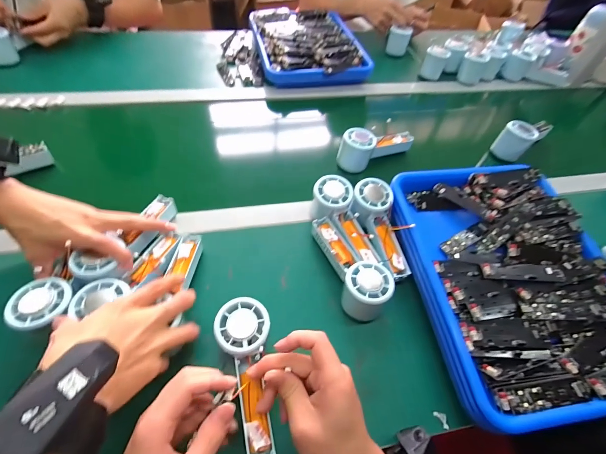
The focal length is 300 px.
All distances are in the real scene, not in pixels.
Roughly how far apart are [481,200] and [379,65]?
579mm

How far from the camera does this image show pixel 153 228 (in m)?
0.39

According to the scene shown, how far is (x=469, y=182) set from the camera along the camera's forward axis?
0.47 metres

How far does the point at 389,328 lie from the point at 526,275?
18.8 centimetres

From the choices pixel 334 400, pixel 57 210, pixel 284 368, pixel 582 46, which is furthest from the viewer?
pixel 582 46

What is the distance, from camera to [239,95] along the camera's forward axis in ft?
2.26

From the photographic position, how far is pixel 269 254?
44.2 centimetres

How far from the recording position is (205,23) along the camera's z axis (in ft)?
5.96

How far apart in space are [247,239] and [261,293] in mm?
85

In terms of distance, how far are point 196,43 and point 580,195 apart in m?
0.94

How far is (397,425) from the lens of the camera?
0.34 metres

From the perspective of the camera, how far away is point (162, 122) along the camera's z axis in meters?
1.81

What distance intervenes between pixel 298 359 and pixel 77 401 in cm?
16.5

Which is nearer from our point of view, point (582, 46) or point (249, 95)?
point (249, 95)

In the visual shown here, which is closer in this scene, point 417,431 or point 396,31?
point 417,431

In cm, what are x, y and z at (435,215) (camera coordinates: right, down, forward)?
(19.6, -1.7, 44.3)

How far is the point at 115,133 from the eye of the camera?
1116mm

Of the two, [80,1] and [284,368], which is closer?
[284,368]

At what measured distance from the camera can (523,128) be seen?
56.8 cm

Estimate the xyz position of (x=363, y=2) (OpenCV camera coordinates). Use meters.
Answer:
(0.162, -0.602, 0.800)

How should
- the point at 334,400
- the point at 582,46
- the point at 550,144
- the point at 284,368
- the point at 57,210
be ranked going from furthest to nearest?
the point at 550,144, the point at 582,46, the point at 57,210, the point at 284,368, the point at 334,400

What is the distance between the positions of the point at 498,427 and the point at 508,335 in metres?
0.10

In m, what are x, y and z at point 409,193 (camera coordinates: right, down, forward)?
(0.167, -0.053, 0.468)
